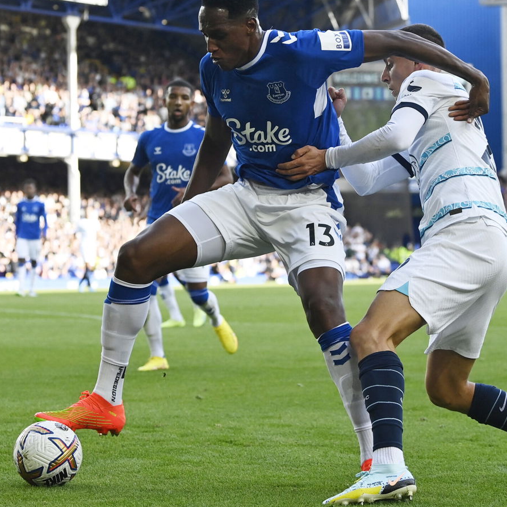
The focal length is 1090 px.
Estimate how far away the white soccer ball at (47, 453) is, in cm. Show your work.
Edge pixels: (13, 453), (82, 453)
True size ≈ 29.6 cm
Size in the image = 82 - 13 = 69 px
Distance = focal length * true size / size in the image = 1090 * 29.6 / 69 = 467.6 cm
